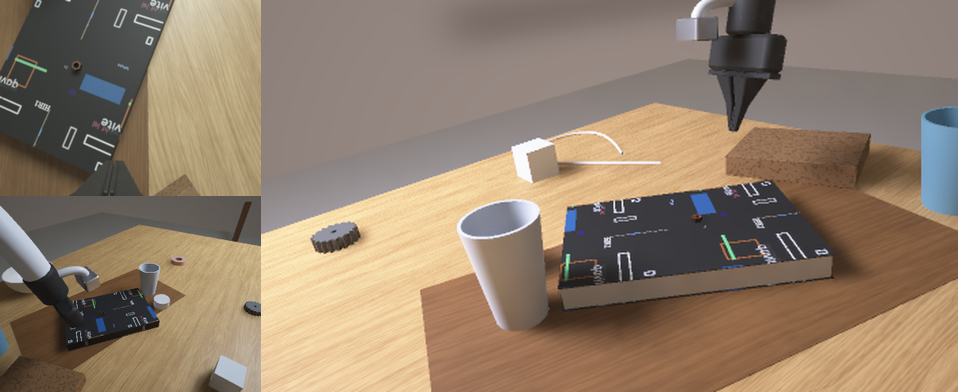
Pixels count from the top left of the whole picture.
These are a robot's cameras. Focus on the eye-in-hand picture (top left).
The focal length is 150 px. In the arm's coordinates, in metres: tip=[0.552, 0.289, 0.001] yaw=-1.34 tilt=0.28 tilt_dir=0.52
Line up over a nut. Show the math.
Nut: pixel (75, 64)
Where the gripper would land: (127, 140)
Offset right in the picture ≈ -0.060 m
Offset up in the picture ≈ 0.091 m
Picture right, in the arm's axes = (cos(yaw), sin(yaw)) = (cos(-1.34), sin(-1.34)) = (0.229, -0.973)
Picture up, in the arm's axes = (-sin(yaw), cos(yaw)) = (0.973, 0.229)
Move = offset right · picture right + offset up · picture up = -0.060 · (0.229, -0.973) + 0.091 · (0.973, 0.229) = (0.075, 0.079) m
New position = tip + move = (0.552, 0.289) + (0.075, 0.079) = (0.627, 0.368) m
Distance to move = √(0.075² + 0.079²) = 0.109 m
Lined up to begin with (within 0.02 m)? 0.109 ≥ 0.02, so no
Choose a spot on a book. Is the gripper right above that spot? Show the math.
Book: pixel (87, 95)
Where the gripper would land: (127, 140)
Offset right in the picture ≈ -0.044 m
Offset up in the picture ≈ 0.053 m
Picture right, in the arm's axes = (cos(yaw), sin(yaw)) = (cos(-1.34), sin(-1.34)) = (0.229, -0.973)
Picture up, in the arm's axes = (-sin(yaw), cos(yaw)) = (0.973, 0.229)
Move = offset right · picture right + offset up · picture up = -0.044 · (0.229, -0.973) + 0.053 · (0.973, 0.229) = (0.041, 0.055) m
New position = tip + move = (0.552, 0.289) + (0.041, 0.055) = (0.593, 0.344) m
Distance to move = √(0.041² + 0.055²) = 0.069 m
Lined up (within 0.02 m)? 0.069 ≥ 0.02, so no
